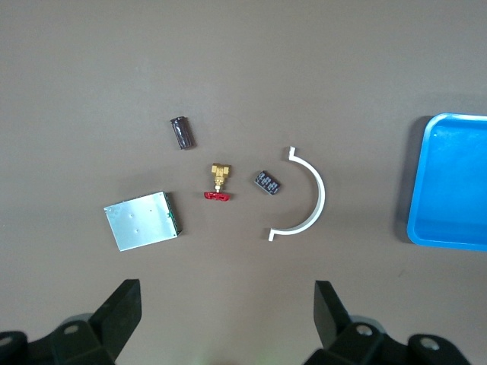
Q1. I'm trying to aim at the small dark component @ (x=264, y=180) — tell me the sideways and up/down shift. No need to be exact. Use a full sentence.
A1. To aim the arm at the small dark component @ (x=264, y=180), jog it 46 mm to the right and 35 mm up.

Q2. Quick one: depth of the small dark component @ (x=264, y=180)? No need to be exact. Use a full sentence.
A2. The camera is separated from the small dark component @ (x=264, y=180) by 589 mm.

